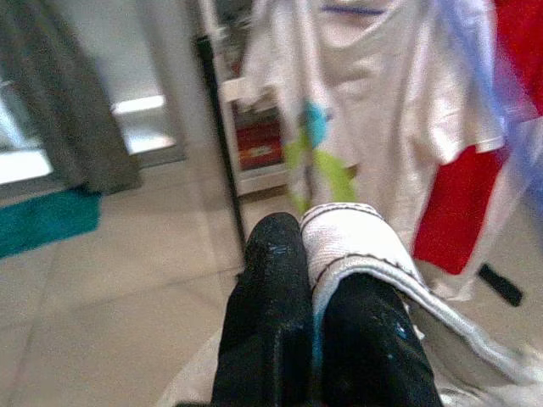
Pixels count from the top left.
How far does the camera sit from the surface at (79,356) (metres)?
0.879 m

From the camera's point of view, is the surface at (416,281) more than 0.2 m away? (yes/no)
No

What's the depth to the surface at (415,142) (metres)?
0.550 m

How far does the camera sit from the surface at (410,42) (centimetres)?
47.5 cm

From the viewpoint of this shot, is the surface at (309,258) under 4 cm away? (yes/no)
No

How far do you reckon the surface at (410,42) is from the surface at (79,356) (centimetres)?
100.8 cm

